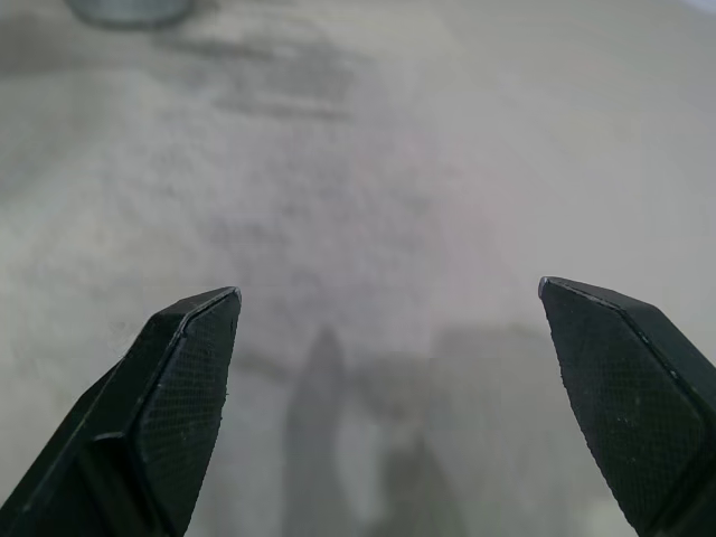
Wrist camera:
- How far away does the spot at column 448, row 477 sit from the point where this was shot? (Unit: inches) Tell me briefly.
- The spot at column 448, row 477 sits about 6.0 inches away.
- What's the distance from my viewpoint to the spot at column 67, row 293? (Unit: inches) Tell me briefly.
- That's 7.0 inches.
- From the spot at column 214, row 294, how far is the spot at column 340, row 71? (Unit: inches) Tell me briefly.
- roughly 11.0 inches
- Distance from camera to the spot at column 340, row 71: does it exceed 23 inches?
- No.
- Of the two, the spot at column 479, row 417 and the spot at column 214, row 294, which is closest to the camera? Tell me briefly.
- The spot at column 214, row 294, I think.
- What's the distance from my viewpoint to the spot at column 254, row 21? (Unit: inches) Tell me briefly.
- I'd estimate 14.0 inches.
